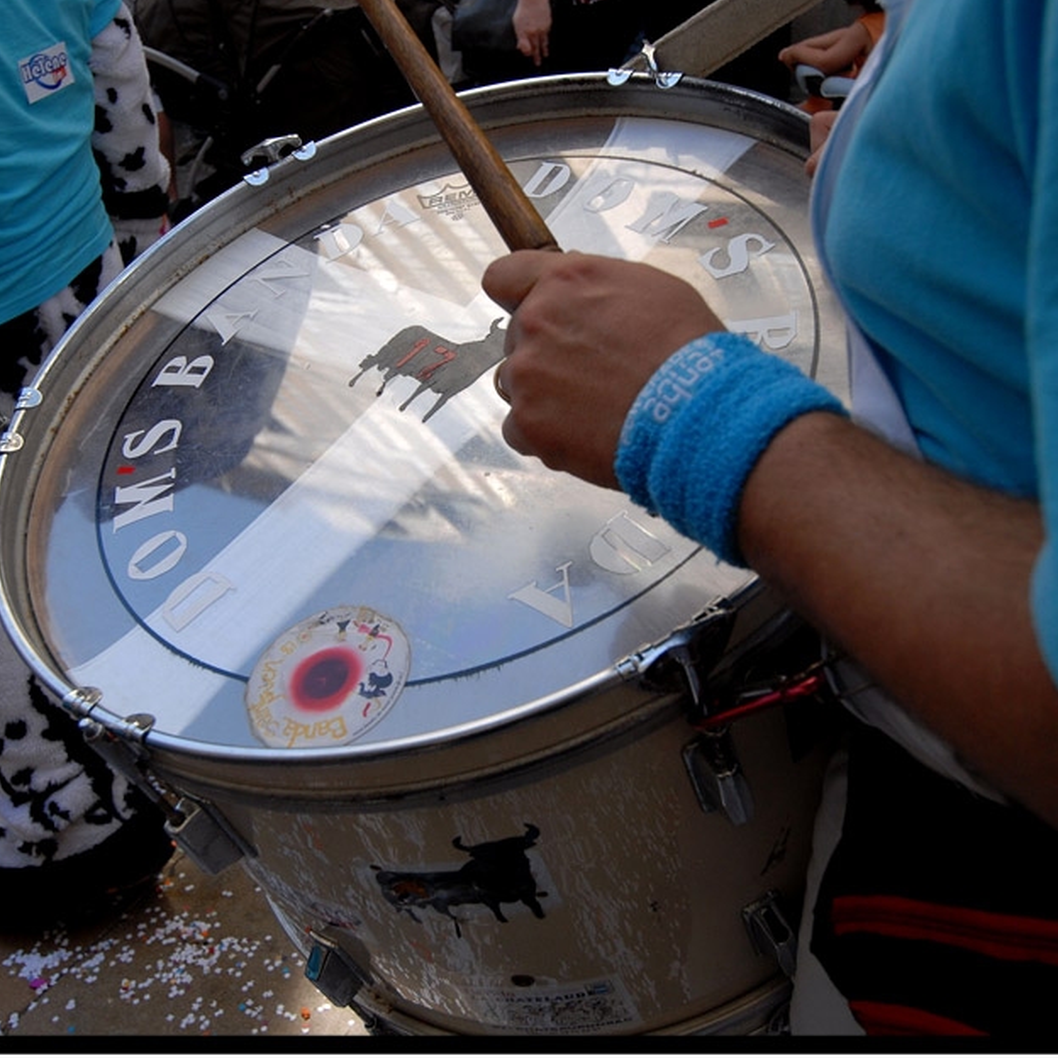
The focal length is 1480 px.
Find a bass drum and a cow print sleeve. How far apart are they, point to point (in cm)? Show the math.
Bass drum: at (433, 575), depth ≈ 71.2 cm
Cow print sleeve: at (129, 136), depth ≈ 134.6 cm
Difference in the image plane ≈ 47.2 cm
Depth difference = 134.6 − 71.2 = 63.4 cm
Distance = √(difference in the image plane² + depth difference²) = √(47.2² + 63.4²) = 79.0 cm
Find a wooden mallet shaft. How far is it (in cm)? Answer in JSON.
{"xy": [448, 111], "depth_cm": 75.7}
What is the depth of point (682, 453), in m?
0.517
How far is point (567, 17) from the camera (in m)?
1.835
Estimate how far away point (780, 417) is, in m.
0.506
